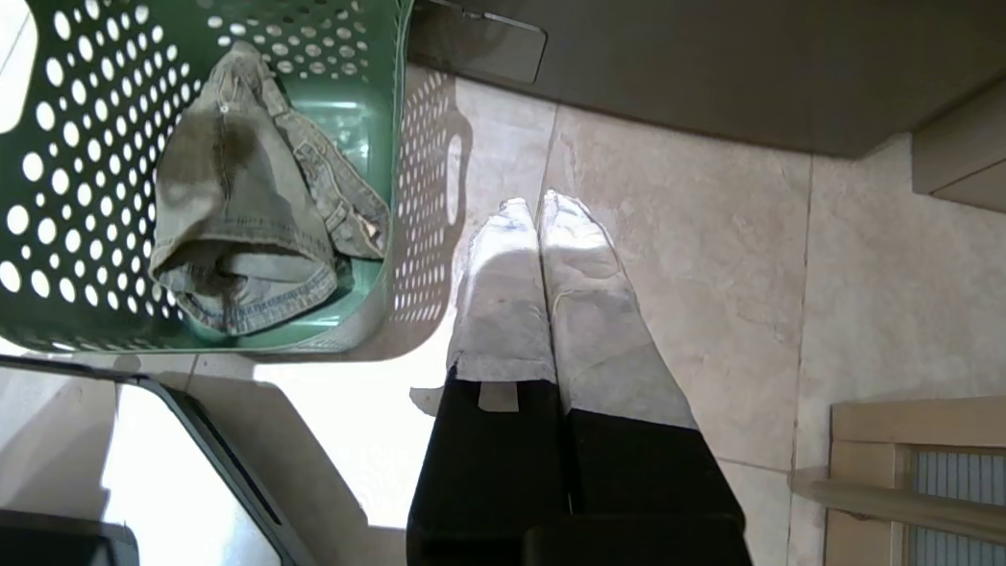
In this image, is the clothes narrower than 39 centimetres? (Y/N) Y
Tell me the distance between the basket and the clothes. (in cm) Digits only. 12.8
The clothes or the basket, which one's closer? basket
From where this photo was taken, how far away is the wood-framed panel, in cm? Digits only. 49.7
